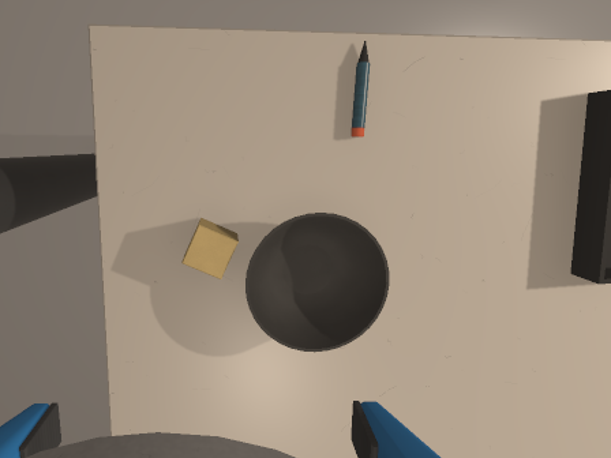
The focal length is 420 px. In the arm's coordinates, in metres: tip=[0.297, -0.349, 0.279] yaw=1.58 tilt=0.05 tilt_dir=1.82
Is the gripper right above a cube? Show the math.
Cube: at (210, 248)
Spot straight below the gripper: (220, 218)
Error right in the image ≈ -0.008 m
Error up in the image ≈ -0.022 m
Image right, in the arm's axes = (cos(yaw), sin(yaw)) = (cos(1.58), sin(1.58)) = (-0.009, 1.000)
Image up, in the arm's axes = (-sin(yaw), cos(yaw)) = (-1.000, -0.009)
Move = error right × image right + error up × image up = -0.008 × (-0.009, 1.000) + (-0.022) × (-1.000, -0.009) = (0.022, -0.008) m
New position = tip + move = (0.297, -0.349) + (0.022, -0.008) = (0.319, -0.357) m
Length of the move = √(0.022² + (-0.008)²) = 0.023 m
Lined up (within 0.02 m)? 0.023 ≥ 0.02, so no
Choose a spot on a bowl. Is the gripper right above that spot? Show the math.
Bowl: at (317, 282)
Spot straight below the gripper: (220, 218)
Error right in the image ≈ 0.102 m
Error up in the image ≈ -0.070 m
Image right, in the arm's axes = (cos(yaw), sin(yaw)) = (cos(1.58), sin(1.58)) = (-0.009, 1.000)
Image up, in the arm's axes = (-sin(yaw), cos(yaw)) = (-1.000, -0.009)
Move = error right × image right + error up × image up = 0.102 × (-0.009, 1.000) + (-0.070) × (-1.000, -0.009) = (0.069, 0.103) m
New position = tip + move = (0.297, -0.349) + (0.069, 0.103) = (0.366, -0.246) m
Length of the move = √(0.069² + 0.103²) = 0.124 m
Lined up (within 0.02 m)? 0.124 ≥ 0.02, so no
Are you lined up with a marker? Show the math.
Marker: at (360, 94)
Spot straight below the gripper: (220, 218)
Error right in the image ≈ 0.138 m
Error up in the image ≈ 0.122 m
Image right, in the arm's axes = (cos(yaw), sin(yaw)) = (cos(1.58), sin(1.58)) = (-0.009, 1.000)
Image up, in the arm's axes = (-sin(yaw), cos(yaw)) = (-1.000, -0.009)
Move = error right × image right + error up × image up = 0.138 × (-0.009, 1.000) + 0.122 × (-1.000, -0.009) = (-0.123, 0.137) m
New position = tip + move = (0.297, -0.349) + (-0.123, 0.137) = (0.174, -0.212) m
Length of the move = √((-0.123)² + 0.137²) = 0.184 m
Lined up (within 0.02 m)? 0.184 ≥ 0.02, so no
